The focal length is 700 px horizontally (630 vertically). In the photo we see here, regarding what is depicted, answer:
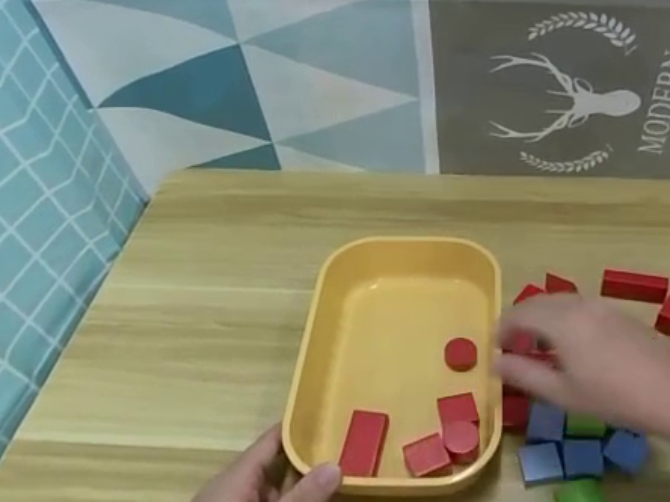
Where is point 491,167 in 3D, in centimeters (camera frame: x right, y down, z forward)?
(17.5, -10.4, 77.2)

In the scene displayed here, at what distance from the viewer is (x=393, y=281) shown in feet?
2.172

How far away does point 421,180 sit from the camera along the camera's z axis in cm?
79.3

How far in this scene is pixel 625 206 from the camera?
715 mm

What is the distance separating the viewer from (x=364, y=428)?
602 mm

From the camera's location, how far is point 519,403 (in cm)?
59.4

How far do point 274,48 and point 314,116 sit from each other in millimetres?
93

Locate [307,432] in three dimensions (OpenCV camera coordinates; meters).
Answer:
(-0.019, 0.160, 0.604)

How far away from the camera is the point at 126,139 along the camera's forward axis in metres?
0.820

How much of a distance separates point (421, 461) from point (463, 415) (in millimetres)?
55

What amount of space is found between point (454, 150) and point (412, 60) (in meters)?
0.141

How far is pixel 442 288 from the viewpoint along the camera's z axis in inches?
25.69

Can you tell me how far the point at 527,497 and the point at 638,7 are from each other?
0.460 meters

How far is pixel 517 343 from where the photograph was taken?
0.482m

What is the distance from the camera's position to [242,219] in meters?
0.802

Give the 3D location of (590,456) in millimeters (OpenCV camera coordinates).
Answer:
(199, 179, 547)
